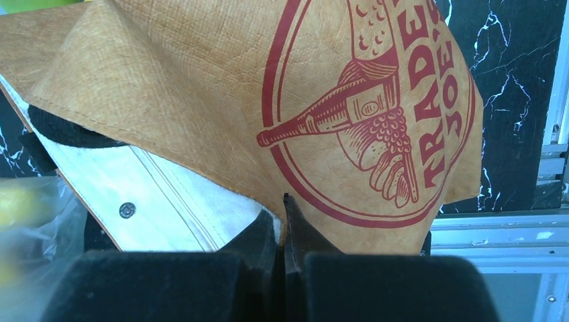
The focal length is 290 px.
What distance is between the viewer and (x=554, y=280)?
40.1cm

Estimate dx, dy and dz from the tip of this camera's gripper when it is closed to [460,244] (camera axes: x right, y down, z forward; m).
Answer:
(0.245, 0.092, 0.250)

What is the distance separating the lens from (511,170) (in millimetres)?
358

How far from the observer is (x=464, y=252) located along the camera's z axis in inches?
15.85

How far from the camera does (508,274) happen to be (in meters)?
0.41

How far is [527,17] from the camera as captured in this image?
11.99 inches

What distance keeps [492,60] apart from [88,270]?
15.94 inches

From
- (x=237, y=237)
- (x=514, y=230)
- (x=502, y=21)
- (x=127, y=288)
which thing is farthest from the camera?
(x=514, y=230)

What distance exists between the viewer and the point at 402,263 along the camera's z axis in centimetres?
3.4

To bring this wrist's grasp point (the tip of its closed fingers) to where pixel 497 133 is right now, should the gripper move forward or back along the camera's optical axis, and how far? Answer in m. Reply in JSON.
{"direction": "forward", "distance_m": 0.196}

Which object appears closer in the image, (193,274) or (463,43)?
(193,274)

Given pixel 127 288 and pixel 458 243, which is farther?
pixel 458 243

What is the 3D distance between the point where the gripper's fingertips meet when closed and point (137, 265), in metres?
0.12

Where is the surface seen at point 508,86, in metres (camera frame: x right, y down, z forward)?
(0.255, -0.088, 0.328)

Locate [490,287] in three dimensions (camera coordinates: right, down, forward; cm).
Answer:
(29.7, 17.8, 41.6)

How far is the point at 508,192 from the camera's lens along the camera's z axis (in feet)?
1.21

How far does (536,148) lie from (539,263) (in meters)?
0.17

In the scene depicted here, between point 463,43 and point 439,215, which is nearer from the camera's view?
point 463,43

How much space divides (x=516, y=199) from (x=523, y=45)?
0.19 meters

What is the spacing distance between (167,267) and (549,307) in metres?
0.58

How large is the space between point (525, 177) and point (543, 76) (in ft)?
0.40

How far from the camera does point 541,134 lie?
0.34m

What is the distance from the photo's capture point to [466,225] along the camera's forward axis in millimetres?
388

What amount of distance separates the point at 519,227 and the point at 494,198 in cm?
5.6

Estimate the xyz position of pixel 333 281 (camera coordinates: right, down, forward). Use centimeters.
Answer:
(0.5, 1.3, 3.2)

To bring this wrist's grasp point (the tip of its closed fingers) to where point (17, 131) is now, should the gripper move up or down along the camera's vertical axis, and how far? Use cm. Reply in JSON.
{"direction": "up", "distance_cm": 6.7}

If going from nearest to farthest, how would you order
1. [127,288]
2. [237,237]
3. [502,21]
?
[127,288] < [237,237] < [502,21]
